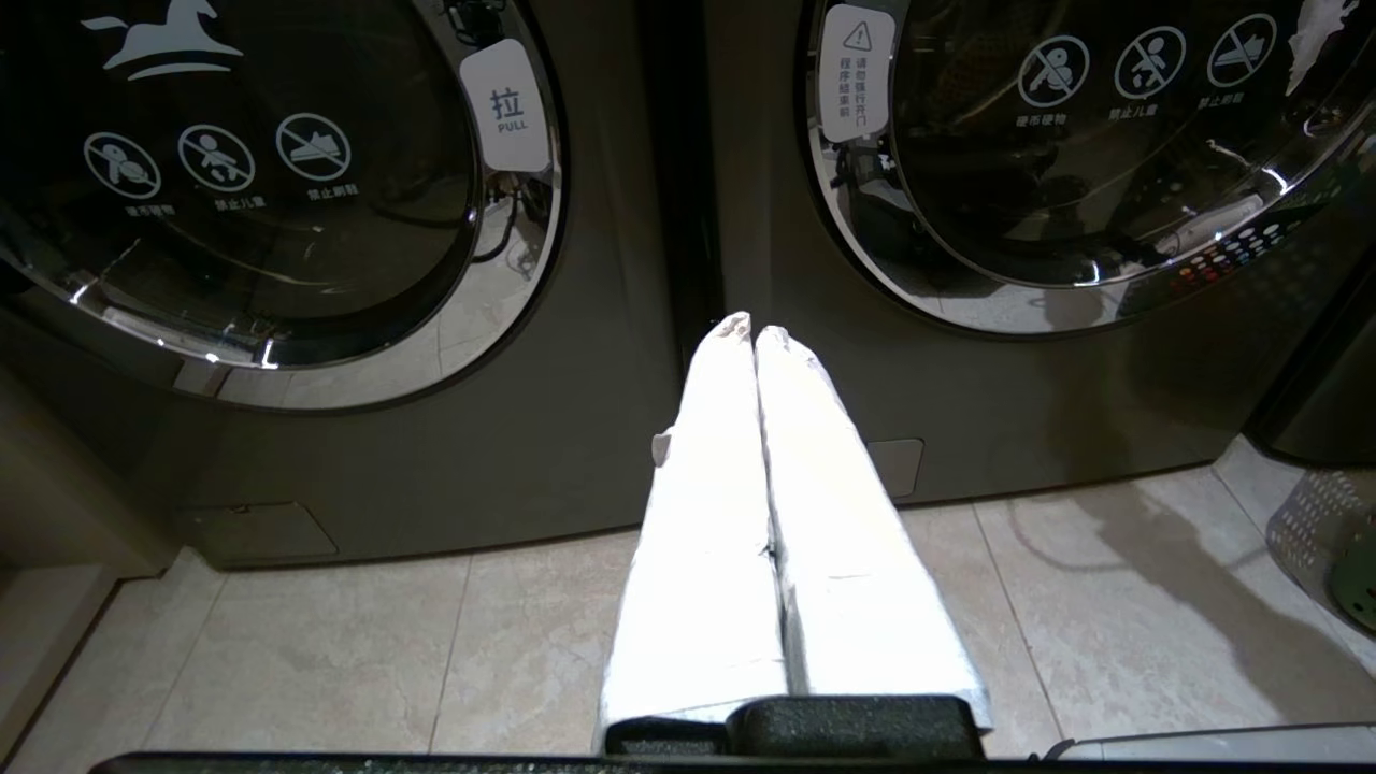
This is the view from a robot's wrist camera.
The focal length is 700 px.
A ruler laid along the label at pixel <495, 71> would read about 0.094m.
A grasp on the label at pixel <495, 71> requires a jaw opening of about 0.053m.
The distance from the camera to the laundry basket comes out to 0.835m.
